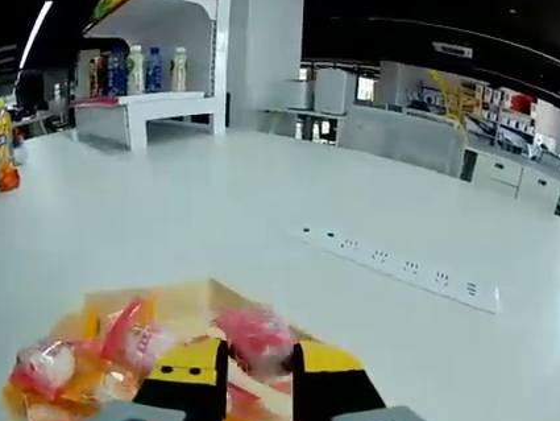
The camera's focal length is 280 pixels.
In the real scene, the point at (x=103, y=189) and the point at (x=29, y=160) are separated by 56.7 centimeters, point to point.
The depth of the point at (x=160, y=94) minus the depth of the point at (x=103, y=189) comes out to 29.6 centimeters.
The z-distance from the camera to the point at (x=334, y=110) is 221.5 centimeters.
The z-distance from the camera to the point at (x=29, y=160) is 65.0 centimeters.
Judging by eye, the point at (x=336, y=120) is 224.0 centimeters from the camera.
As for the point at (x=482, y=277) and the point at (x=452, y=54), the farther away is the point at (x=452, y=54).
